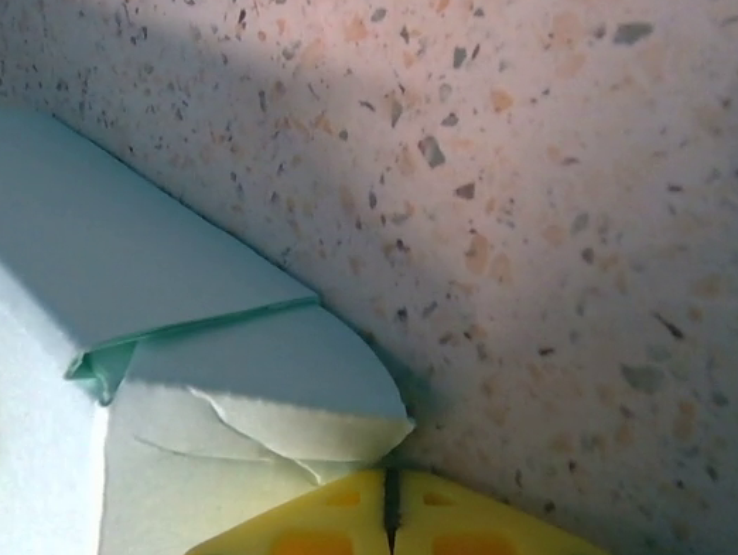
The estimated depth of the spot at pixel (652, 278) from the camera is 6.2 cm.
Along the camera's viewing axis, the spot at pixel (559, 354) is 7.1 cm out.
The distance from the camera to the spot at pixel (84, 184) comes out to 10.8 cm.
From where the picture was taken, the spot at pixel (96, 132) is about 13.5 cm away.
